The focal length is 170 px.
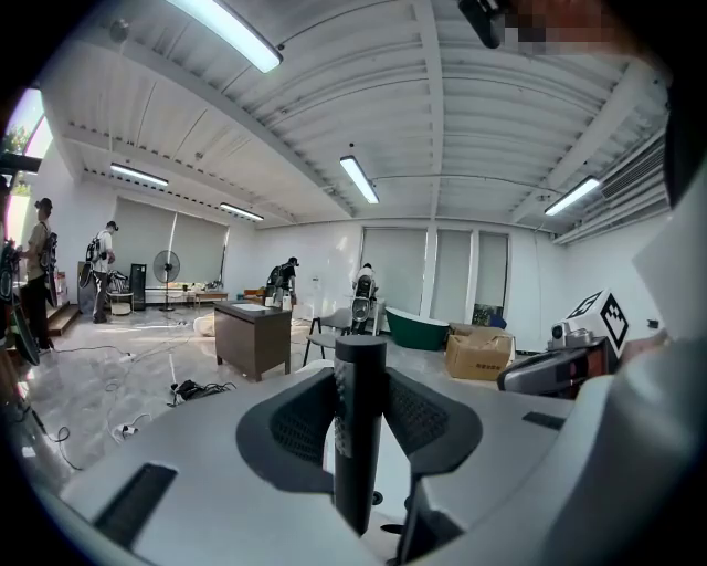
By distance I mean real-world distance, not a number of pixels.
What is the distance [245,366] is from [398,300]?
3264 millimetres

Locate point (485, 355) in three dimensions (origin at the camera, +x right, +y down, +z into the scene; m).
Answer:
(1.706, 0.922, 1.800)

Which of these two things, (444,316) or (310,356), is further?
(444,316)

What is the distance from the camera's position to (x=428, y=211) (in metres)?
3.326

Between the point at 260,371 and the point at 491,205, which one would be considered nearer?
the point at 260,371

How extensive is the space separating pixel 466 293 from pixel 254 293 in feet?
19.060

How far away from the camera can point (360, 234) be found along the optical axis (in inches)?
160.10

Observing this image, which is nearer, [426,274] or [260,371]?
[260,371]

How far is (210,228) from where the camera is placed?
3.822 meters

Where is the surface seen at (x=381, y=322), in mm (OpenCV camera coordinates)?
(576, 835, 3758)

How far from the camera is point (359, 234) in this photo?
13.377 ft

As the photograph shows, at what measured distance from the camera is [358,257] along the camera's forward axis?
13.333ft

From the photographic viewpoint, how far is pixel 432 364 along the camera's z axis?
242.0cm

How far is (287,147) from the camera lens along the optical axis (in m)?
1.858

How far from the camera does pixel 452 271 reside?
344.2cm

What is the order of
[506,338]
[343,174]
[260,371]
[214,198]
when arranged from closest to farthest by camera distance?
[260,371] < [506,338] < [343,174] < [214,198]

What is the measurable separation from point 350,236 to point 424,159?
2.545 m

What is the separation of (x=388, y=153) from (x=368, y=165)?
40.7 centimetres

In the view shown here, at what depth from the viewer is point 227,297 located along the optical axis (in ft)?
13.762

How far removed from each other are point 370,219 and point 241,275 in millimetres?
4462

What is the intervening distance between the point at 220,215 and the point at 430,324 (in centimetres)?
620.6

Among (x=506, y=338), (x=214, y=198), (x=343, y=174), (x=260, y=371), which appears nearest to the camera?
(x=260, y=371)

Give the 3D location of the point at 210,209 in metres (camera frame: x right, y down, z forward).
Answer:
(-4.206, -2.205, 3.666)
